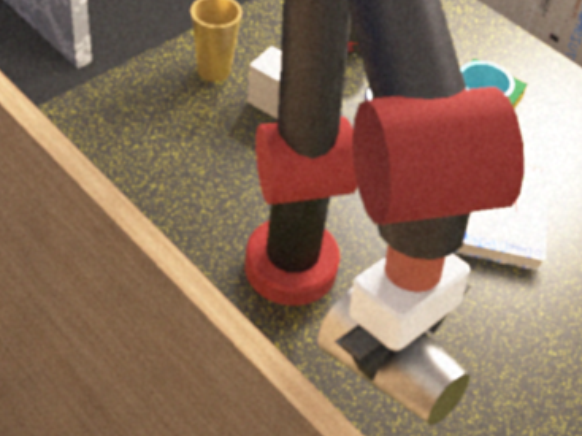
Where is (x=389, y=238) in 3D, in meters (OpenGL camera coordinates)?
(0.072, -0.015, -0.721)

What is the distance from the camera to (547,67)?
1.52 metres

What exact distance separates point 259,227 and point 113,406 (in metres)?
0.31

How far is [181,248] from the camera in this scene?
124.4 centimetres

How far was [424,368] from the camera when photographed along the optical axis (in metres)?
0.80

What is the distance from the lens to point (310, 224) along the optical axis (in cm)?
112.1

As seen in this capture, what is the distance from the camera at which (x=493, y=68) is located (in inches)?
54.31

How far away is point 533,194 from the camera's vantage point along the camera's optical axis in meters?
1.32

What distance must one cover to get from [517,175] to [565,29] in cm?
137.7

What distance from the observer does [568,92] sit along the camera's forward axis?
4.891 ft

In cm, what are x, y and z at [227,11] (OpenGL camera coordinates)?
(-9.2, 29.7, -140.3)

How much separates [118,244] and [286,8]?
0.31 metres

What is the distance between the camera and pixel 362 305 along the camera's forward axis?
76.9 cm

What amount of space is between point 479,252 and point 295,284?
255mm

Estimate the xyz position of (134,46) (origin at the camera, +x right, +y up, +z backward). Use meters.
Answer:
(-0.464, 0.504, -2.872)

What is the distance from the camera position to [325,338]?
0.84 metres
